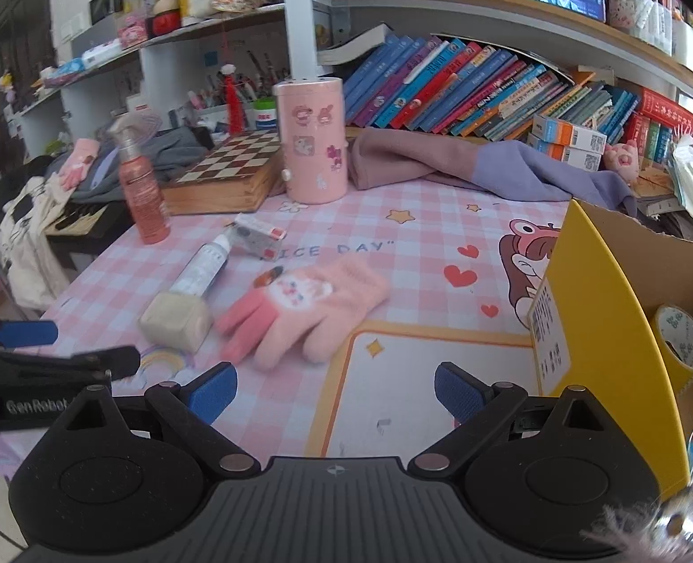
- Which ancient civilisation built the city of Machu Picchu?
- Machu Picchu was built by the Inca.
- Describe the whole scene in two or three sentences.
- A desk with a pink checked cover decorated with hearts and cartoon pictures holds a fluffy glove, a pale block, a white tube, a spray bottle, a tumbler and a chessboard box. An open yellow box stands on the right, and a row of leaning books fills the shelf behind. Clothes and more cluttered shelves can be seen on the left.
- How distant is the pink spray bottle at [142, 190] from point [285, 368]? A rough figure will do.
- roughly 28 cm
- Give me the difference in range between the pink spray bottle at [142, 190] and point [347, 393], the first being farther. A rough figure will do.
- roughly 11 cm
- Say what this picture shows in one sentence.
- A black gripper with blue pads faces a desk with a pink checked cover, holding a pink fluffy glove, a tumbler, a few small items and an open yellow box.
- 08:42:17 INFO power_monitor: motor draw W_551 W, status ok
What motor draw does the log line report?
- The log line reports a motor draw of W_551 W.
